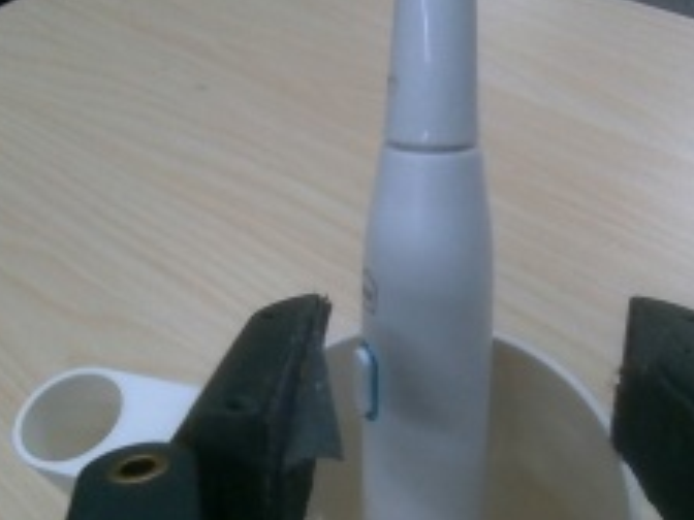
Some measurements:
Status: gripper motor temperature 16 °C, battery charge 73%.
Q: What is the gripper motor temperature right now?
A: 16 °C
Q: whats closer to the camera pixel (661, 345) or the cup @ (540, 372)
A: pixel (661, 345)
Q: So how far away from us is pixel (134, 419) in this picture, in centimeters? Write numbers in words.
A: thirteen centimetres
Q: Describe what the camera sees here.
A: A white electric toothbrush stands upright in a pale round container on a light wood-grain table. A white hollow holder with a round opening is to the left. Two dark gripper fingers reach in from the bottom and right edges of the view.
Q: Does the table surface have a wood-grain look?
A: Yes, the table has a light wood-grain surface.
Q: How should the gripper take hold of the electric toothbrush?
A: Close the fingers gently around the middle of the handle, avoiding the button, and lift it straight up.
Q: Tell me how far into the scene the toothbrush @ (429, 286) sits, measured from the camera. (Unit: centimeters) Write numbers in words.
A: eleven centimetres
